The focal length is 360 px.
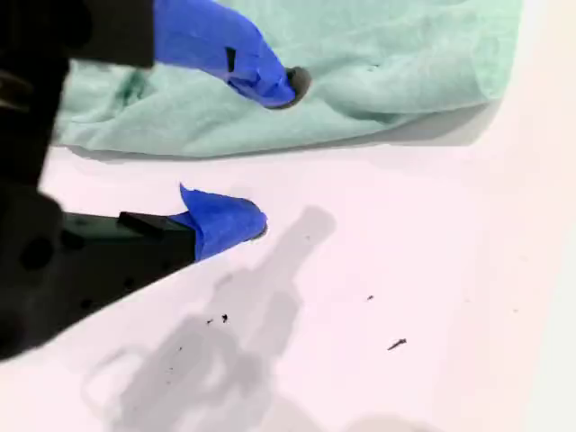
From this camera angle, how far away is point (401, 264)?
0.488ft

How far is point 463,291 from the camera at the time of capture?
0.14 m

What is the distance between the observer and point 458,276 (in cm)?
13.9

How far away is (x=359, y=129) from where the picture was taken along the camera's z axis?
17.1cm

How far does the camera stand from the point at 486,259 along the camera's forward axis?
13.7 cm

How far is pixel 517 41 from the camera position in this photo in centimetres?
15.5

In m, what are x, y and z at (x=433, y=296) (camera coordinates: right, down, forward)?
(0.057, 0.030, 0.140)

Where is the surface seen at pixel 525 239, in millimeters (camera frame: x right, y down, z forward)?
(89, 7, 134)

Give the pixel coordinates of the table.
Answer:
(301,184)

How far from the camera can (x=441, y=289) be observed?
0.14 metres

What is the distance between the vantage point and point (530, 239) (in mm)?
133

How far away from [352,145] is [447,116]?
45mm
